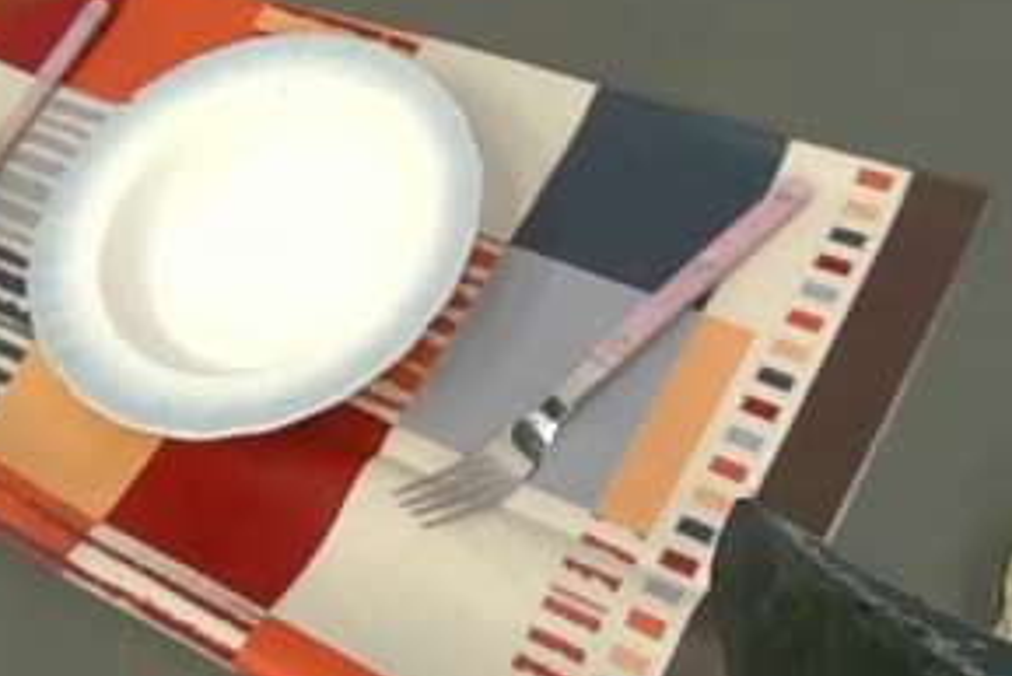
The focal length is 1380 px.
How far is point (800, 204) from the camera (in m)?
0.566
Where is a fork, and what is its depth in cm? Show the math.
Pixel: (488, 478)
Opposite edges: (421, 517), (786, 223)
Apparent size = sqrt((786 - 421)^2 + (517 - 223)^2) = 469 px
Physical size: about 19.3 cm
Depth = focal length * physical size / apparent size = 1380 * 19.3 / 469 = 56.8 cm
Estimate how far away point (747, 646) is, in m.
0.139
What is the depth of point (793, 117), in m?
0.592
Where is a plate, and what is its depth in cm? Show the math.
Pixel: (253, 236)
Opposite edges: (91, 402), (423, 70)
Apparent size = sqrt((423 - 91)^2 + (402 - 70)^2) = 470 px
Physical size: about 20.6 cm
Depth = focal length * physical size / apparent size = 1380 * 20.6 / 470 = 60.5 cm
